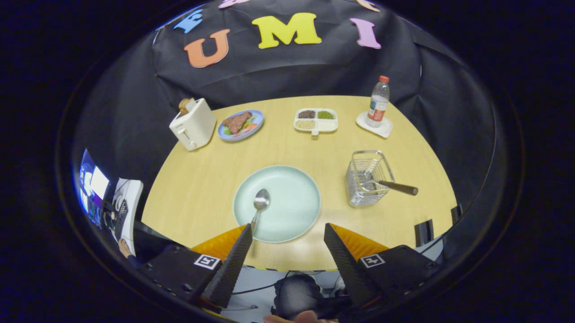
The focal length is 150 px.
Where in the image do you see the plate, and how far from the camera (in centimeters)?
[291, 215], 29.4 centimeters

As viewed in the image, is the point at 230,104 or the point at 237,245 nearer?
the point at 237,245

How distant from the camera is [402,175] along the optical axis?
1.042ft

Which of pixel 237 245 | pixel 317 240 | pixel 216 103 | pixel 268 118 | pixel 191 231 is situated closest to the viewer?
pixel 237 245

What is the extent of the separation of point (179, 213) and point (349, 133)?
0.642m

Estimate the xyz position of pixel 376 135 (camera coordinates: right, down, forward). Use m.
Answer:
(0.294, -0.118, 0.432)

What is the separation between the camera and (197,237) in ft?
0.908

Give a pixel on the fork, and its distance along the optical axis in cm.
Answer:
[395, 186], 18.4 cm

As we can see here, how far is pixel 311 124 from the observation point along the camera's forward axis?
1.596ft

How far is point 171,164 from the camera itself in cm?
47.8

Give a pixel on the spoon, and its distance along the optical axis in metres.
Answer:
(259, 202), 0.314 metres

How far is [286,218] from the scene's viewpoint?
291mm

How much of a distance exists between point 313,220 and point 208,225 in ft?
0.884

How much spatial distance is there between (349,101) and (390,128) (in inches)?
10.92

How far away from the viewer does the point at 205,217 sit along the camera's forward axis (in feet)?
1.032

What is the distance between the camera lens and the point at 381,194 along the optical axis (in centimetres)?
22.9

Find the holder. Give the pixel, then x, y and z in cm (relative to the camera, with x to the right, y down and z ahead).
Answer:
(368, 178), at (18.5, 3.8, 31.1)

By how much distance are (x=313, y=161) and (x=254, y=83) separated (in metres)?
0.669

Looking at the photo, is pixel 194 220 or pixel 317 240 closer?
pixel 317 240

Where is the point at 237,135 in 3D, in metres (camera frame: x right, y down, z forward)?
(-0.189, -0.119, 0.475)

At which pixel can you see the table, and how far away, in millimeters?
[197, 188], 380 millimeters

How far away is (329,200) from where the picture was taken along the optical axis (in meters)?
0.314
